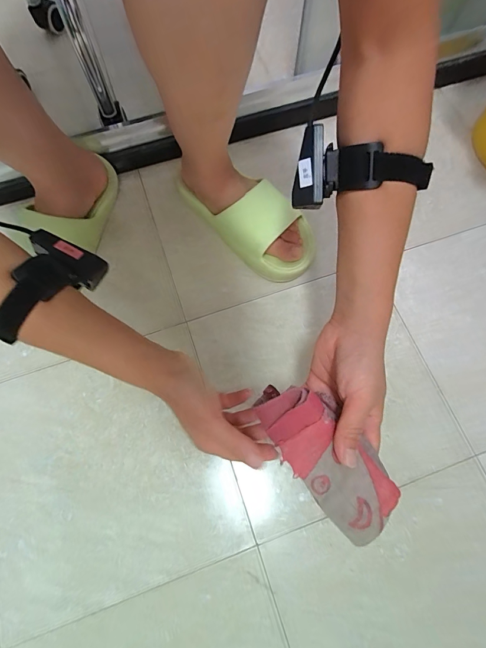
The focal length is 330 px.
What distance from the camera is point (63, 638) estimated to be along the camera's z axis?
36.9 centimetres

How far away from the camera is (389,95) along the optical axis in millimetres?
253

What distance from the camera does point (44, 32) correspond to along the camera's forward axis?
69.1cm

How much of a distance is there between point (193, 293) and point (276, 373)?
173mm

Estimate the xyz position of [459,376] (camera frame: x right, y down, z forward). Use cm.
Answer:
(30.1, 7.3, 46.3)

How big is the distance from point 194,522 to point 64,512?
16.0 centimetres

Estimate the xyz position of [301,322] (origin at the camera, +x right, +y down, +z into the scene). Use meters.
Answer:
(0.086, -0.002, 0.490)

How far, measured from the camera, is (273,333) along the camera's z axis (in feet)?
1.60

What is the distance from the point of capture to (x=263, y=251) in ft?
1.59

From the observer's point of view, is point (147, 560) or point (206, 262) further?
point (206, 262)

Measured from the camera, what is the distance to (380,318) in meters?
0.30

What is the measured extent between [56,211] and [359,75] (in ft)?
1.32

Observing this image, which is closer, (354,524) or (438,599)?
(354,524)

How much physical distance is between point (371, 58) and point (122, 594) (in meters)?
0.57

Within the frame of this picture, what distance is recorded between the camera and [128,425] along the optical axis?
0.44m

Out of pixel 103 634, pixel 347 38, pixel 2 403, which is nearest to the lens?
pixel 347 38

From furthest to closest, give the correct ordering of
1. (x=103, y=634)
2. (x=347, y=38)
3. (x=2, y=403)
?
(x=2, y=403) → (x=103, y=634) → (x=347, y=38)

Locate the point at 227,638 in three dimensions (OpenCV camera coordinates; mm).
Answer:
(-17, 350, 372)

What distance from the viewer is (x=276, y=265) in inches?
19.30

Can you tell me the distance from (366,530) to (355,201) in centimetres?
27.8

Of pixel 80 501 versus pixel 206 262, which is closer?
pixel 80 501

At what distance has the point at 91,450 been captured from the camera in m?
0.43

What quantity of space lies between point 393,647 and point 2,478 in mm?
499
